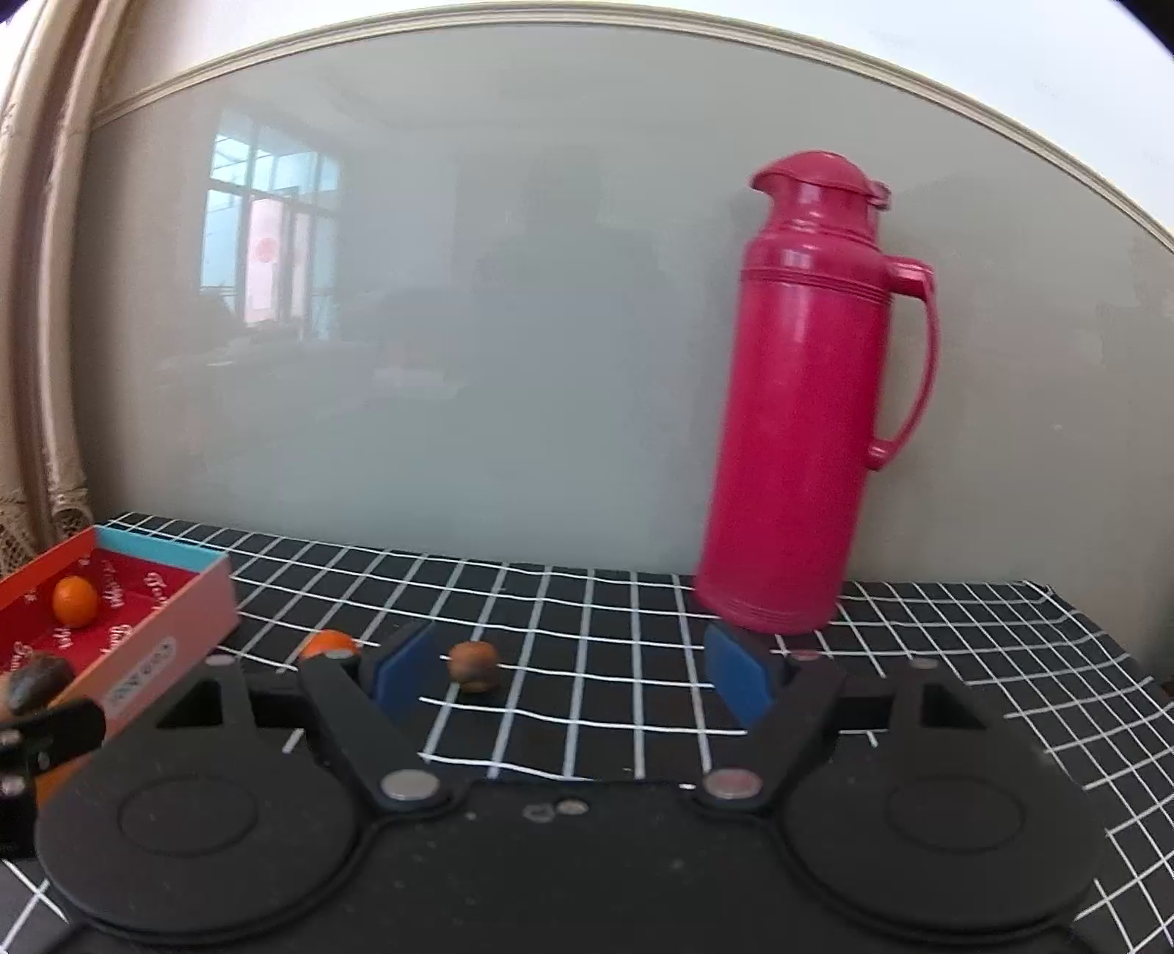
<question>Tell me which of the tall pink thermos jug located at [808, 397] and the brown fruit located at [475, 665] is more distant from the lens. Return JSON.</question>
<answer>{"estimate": "tall pink thermos jug"}</answer>
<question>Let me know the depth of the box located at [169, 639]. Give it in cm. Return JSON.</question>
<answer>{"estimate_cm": 26.0}</answer>
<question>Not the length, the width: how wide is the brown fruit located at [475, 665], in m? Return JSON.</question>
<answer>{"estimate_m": 0.031}</answer>
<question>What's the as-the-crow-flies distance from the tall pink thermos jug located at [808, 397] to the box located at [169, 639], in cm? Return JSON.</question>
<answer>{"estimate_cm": 45.9}</answer>
